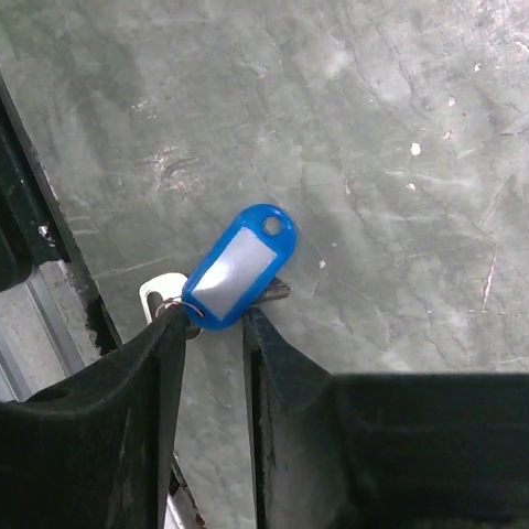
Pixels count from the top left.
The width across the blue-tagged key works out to 0.021 m.
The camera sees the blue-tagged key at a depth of 0.137 m.
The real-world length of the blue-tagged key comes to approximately 0.048 m.
